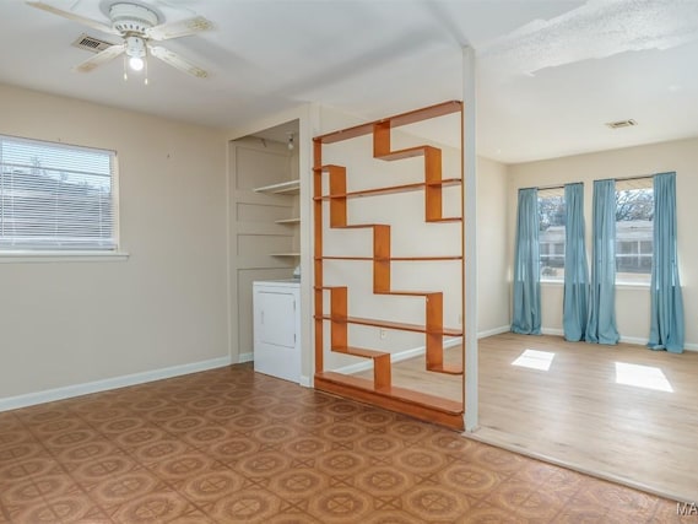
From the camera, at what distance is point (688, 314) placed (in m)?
5.55

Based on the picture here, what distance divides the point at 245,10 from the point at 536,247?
550 cm

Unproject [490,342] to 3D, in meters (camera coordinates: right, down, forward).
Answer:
(1.94, 1.11, 6.18)

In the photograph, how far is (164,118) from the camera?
15.3ft

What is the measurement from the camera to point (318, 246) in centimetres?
427

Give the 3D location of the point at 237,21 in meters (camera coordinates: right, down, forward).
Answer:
(-0.67, -1.44, 2.74)

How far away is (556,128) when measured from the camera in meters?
5.01

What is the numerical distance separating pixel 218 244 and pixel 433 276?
2609 millimetres

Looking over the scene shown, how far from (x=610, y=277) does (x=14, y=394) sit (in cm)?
672

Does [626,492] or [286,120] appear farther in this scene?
[286,120]

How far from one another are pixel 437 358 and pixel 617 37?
8.13ft

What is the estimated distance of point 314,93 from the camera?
13.2ft

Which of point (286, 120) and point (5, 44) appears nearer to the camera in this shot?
point (5, 44)

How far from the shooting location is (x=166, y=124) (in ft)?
15.4

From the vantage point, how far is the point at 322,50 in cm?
317

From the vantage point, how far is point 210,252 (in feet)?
16.6

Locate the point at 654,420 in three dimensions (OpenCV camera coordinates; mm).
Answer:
(2220, 1150, 3228)

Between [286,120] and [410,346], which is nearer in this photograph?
[286,120]

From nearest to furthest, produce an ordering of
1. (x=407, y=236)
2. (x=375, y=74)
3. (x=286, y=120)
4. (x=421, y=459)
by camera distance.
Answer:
(x=421, y=459) < (x=375, y=74) < (x=286, y=120) < (x=407, y=236)

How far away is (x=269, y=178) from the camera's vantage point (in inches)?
219

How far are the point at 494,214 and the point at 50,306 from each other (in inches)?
224

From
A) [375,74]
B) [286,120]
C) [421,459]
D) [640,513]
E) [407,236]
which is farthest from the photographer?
[407,236]

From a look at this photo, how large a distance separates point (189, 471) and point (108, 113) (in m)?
3.35
